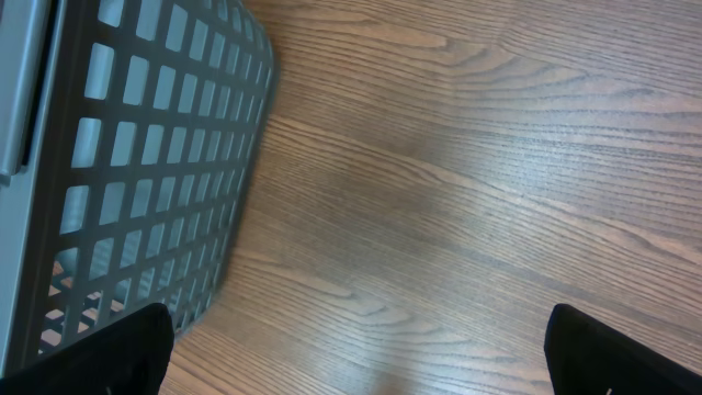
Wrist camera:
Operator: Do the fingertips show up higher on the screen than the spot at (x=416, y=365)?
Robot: Yes.
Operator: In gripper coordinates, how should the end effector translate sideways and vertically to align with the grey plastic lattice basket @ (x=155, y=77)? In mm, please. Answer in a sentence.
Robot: Move the gripper 114 millimetres to the left and 45 millimetres up.
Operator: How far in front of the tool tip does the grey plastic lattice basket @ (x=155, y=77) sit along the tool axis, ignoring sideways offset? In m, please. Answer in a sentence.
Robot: Measured along the approach axis, the fingertips are short of the grey plastic lattice basket @ (x=155, y=77) by 0.144 metres.
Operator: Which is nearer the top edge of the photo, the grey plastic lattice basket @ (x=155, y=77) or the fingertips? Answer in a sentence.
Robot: The grey plastic lattice basket @ (x=155, y=77) is closer to the top edge than the fingertips.
